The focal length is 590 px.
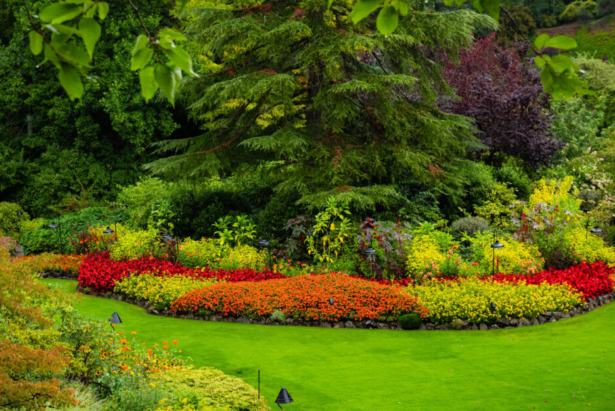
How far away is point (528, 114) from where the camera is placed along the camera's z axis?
18.4 m

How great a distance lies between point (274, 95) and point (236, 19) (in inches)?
76.9

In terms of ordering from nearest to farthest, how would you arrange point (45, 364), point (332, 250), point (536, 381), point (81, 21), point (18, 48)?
point (81, 21), point (45, 364), point (536, 381), point (332, 250), point (18, 48)

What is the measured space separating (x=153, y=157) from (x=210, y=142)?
8135 millimetres

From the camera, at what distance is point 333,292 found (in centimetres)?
1103

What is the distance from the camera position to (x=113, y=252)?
14065mm

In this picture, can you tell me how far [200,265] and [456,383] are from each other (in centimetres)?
703

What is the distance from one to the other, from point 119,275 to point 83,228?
4243mm

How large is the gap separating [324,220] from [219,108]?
23.7 feet

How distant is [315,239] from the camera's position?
13.2 metres

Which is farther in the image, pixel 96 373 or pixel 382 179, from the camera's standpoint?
pixel 382 179

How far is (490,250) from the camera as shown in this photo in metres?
12.5

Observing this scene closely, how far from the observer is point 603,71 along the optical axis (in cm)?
2776

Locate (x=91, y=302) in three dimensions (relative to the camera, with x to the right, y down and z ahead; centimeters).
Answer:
(-442, 199, 1200)

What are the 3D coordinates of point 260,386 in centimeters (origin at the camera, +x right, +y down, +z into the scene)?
(-64, 245, 797)

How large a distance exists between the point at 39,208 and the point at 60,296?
48.8 ft

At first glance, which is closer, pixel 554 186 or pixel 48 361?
pixel 48 361

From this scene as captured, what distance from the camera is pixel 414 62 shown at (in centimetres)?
1478

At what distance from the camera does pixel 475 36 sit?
3403cm

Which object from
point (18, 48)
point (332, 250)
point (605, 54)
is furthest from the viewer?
point (605, 54)

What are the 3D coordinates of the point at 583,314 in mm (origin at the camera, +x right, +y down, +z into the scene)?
(5197, 2057, 11185)

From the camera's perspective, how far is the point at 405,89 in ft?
60.0
